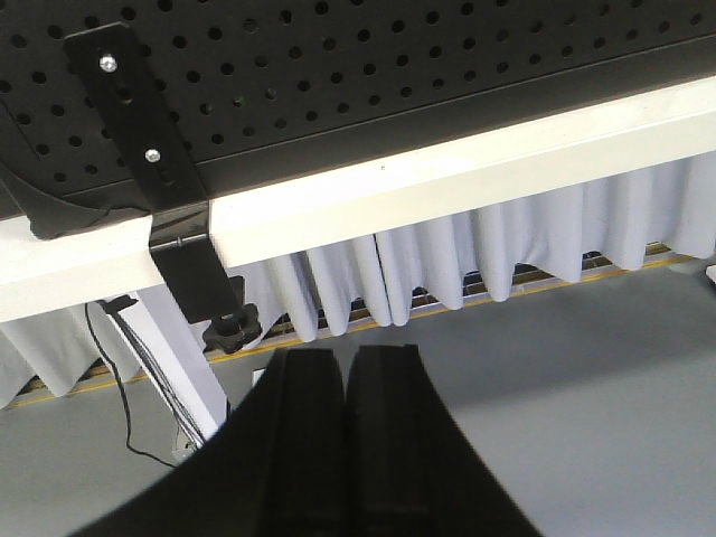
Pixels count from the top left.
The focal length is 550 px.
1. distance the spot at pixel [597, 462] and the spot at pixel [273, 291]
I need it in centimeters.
75.3 cm
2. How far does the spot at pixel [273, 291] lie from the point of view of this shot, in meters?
1.309 m
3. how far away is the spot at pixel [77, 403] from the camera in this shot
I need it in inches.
53.6 in
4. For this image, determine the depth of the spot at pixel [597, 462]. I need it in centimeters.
100.5 cm
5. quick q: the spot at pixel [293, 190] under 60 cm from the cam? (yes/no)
yes
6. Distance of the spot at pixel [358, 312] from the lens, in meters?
1.363 m
